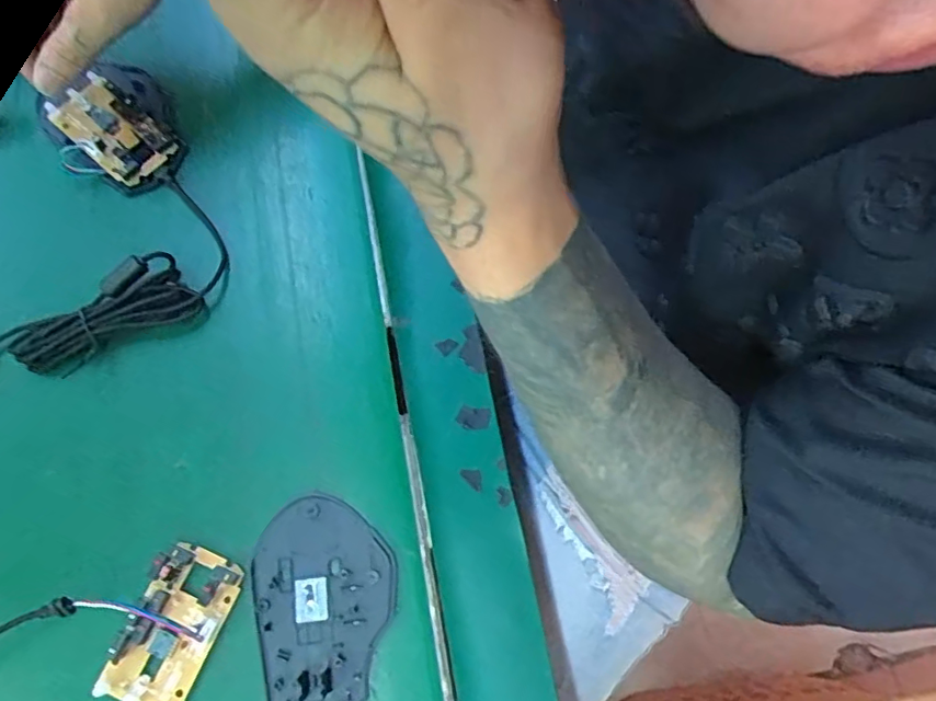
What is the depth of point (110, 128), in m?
0.382
